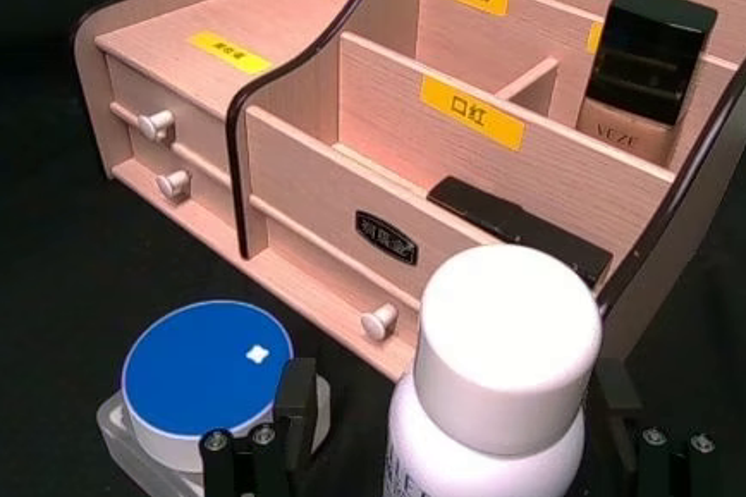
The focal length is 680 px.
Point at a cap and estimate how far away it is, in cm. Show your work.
Pixel: (507, 319)
Opposite edges: (496, 453), (519, 247)
Size in pixels = √((519 - 496)² + (453 - 247)²) = 207 px
Actual size ≈ 4.0 cm
Depth = focal length × actual size / size in pixels = 680 × 4.0 / 207 = 13.1 cm
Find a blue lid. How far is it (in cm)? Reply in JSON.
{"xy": [203, 370], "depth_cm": 21.6}
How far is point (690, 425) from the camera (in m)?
0.275
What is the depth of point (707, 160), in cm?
23.0
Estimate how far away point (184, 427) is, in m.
0.200
